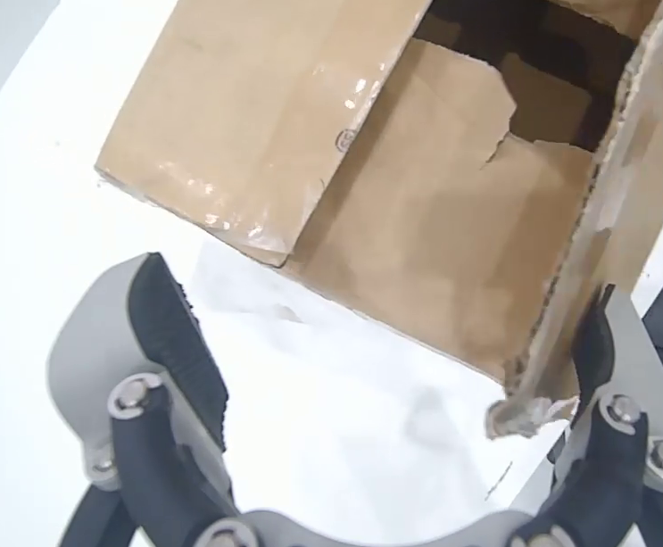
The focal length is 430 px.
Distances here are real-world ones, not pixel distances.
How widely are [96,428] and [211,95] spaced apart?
0.528 ft

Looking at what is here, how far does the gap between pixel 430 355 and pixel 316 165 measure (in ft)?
0.684

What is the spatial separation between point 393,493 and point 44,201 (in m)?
0.409

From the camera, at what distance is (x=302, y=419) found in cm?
35.9

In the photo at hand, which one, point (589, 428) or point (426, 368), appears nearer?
point (589, 428)

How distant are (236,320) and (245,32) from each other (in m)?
0.235

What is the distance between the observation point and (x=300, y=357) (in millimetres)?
361

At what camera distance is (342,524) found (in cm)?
34.7

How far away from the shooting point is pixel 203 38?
20.7cm

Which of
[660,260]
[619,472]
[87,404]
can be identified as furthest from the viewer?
[660,260]

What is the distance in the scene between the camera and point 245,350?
0.372 meters

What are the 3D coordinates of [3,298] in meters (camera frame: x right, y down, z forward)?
(-0.308, 0.023, 0.428)

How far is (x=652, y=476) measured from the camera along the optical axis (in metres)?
0.072

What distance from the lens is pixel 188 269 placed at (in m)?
0.387

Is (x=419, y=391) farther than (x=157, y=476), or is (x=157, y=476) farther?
(x=419, y=391)

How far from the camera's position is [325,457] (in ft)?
1.158

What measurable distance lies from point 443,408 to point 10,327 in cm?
40.3

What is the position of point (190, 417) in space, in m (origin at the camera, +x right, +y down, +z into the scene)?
(-0.029, 0.029, 0.091)

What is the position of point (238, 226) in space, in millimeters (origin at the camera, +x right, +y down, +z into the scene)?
(-40, -21, 193)

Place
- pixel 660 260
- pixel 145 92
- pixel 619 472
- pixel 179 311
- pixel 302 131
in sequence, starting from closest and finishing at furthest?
pixel 619 472 → pixel 179 311 → pixel 302 131 → pixel 145 92 → pixel 660 260

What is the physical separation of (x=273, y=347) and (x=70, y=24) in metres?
0.368

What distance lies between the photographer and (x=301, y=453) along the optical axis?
1.174ft

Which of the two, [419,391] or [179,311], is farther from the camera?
[419,391]
